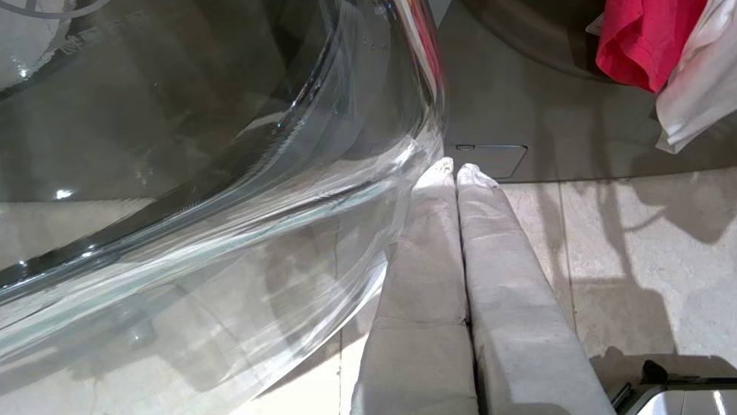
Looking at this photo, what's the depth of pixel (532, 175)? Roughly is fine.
Roughly 656 millimetres.
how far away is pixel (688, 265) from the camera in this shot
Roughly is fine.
Roughly 674 millimetres.
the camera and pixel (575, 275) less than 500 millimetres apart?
No.
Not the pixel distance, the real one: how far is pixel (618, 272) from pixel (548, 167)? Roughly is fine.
Roughly 197 millimetres.
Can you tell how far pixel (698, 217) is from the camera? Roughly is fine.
Roughly 697 millimetres.
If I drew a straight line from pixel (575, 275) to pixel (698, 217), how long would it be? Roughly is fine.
Roughly 226 millimetres.
